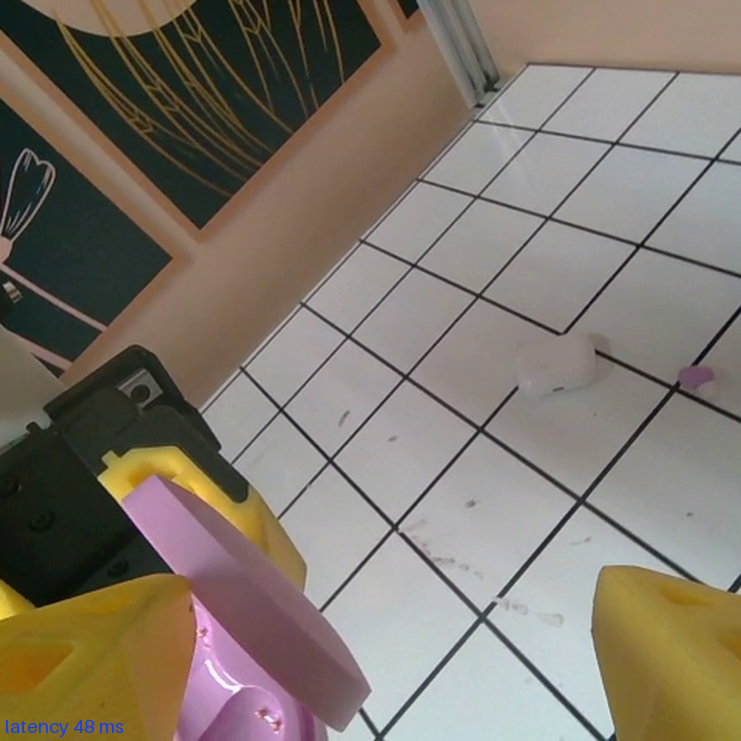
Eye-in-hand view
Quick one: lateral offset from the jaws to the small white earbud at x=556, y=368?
12.7 centimetres to the right.
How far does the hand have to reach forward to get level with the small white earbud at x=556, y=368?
33.7 centimetres.
